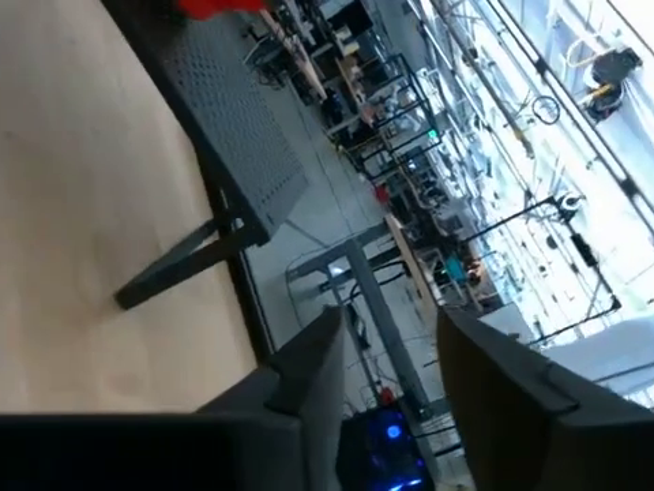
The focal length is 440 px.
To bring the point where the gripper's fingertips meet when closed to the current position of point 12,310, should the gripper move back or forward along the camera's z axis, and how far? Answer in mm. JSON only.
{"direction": "forward", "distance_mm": 162}

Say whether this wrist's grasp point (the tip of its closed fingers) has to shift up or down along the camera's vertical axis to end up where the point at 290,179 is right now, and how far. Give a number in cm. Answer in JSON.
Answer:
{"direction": "up", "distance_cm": 8.4}

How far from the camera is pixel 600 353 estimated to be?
12.031 ft

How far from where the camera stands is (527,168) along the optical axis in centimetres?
425.7

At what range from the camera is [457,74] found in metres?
4.611

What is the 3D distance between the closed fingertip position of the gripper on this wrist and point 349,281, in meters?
3.070

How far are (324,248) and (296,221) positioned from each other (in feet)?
1.552

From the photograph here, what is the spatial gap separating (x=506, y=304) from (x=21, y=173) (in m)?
4.281

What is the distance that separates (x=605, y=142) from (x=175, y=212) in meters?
4.230

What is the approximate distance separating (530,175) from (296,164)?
4312 millimetres

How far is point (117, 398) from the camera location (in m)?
0.306

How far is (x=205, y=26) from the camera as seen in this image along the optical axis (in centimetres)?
41.0

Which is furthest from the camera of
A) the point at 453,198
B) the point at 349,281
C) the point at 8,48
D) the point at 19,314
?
the point at 453,198

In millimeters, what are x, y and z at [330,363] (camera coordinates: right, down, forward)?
(1, 21, 77)

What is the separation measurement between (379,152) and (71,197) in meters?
4.625

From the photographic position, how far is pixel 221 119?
0.338 meters

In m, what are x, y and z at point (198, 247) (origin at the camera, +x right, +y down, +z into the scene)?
(-0.142, 0.002, 0.493)

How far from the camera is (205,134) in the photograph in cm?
29.4

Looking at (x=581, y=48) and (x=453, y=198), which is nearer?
(x=581, y=48)

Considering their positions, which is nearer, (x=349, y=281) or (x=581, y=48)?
(x=349, y=281)

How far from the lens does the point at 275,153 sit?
16.90 inches

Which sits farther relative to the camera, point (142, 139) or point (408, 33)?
point (408, 33)

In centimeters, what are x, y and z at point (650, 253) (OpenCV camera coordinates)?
(272.4, 6.2, 355.8)

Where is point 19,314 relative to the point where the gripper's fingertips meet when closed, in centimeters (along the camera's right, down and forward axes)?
(-20.2, 2.2, 16.4)

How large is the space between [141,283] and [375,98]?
4.792 m

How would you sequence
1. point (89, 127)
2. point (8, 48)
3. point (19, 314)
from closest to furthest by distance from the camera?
1. point (19, 314)
2. point (8, 48)
3. point (89, 127)

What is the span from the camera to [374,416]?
241.1 centimetres
